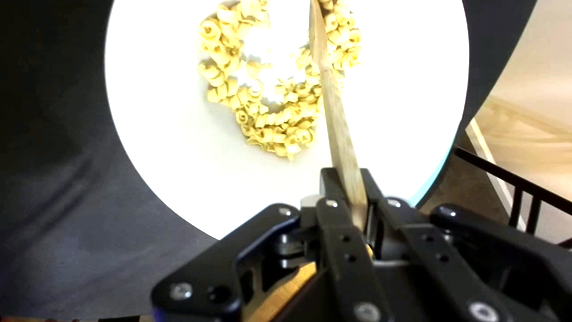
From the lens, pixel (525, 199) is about 873 millimeters away.
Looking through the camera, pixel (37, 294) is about 455 millimeters away.
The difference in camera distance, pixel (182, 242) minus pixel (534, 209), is -321 millimeters.
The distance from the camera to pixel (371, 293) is 78 millimeters.
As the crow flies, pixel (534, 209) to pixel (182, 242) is 819 millimeters.
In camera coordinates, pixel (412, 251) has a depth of 97 millimeters.
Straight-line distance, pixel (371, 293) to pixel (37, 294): 547 millimeters.
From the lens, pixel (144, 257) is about 473 millimeters away.
